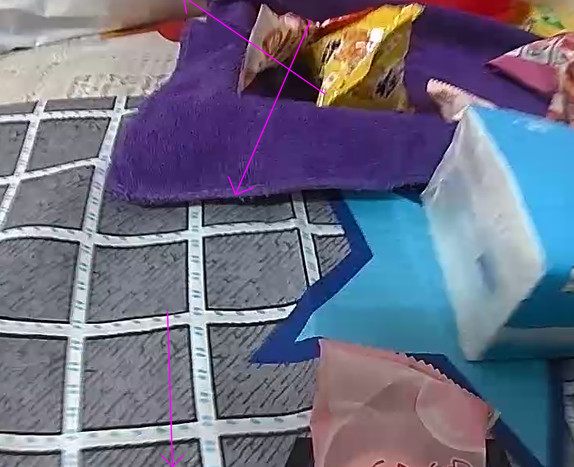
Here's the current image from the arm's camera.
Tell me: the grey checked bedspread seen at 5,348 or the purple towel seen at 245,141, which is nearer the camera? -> the grey checked bedspread
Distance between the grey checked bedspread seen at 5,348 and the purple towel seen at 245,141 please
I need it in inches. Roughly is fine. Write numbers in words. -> five inches
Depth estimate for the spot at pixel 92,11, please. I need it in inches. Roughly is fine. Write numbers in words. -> twelve inches
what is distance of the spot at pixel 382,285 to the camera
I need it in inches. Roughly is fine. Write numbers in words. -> seven inches
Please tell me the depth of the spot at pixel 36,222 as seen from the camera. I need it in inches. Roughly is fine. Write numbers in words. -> seven inches
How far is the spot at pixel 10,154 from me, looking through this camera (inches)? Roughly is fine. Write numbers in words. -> eight inches
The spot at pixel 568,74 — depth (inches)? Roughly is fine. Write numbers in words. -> ten inches
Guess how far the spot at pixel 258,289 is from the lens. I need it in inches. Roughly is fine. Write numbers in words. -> seven inches
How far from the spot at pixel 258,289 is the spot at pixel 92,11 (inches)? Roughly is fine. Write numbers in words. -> eleven inches
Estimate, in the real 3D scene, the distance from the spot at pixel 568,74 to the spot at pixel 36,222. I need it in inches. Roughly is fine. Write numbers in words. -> eleven inches
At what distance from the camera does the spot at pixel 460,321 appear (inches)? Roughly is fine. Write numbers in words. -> seven inches
